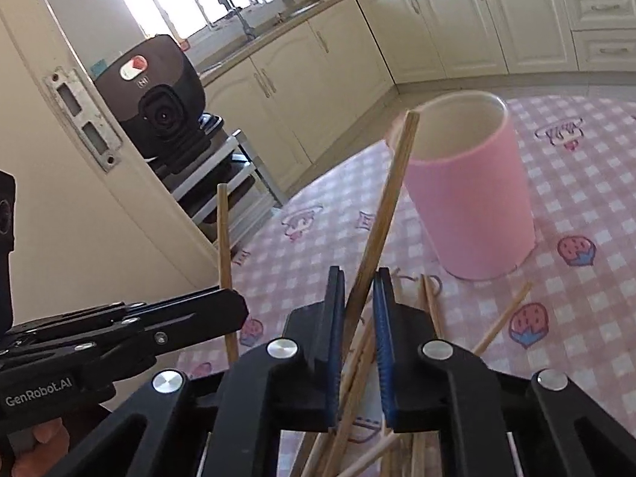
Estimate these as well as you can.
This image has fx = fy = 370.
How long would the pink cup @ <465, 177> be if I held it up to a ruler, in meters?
0.132 meters

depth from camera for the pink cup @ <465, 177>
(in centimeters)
19.8 centimeters

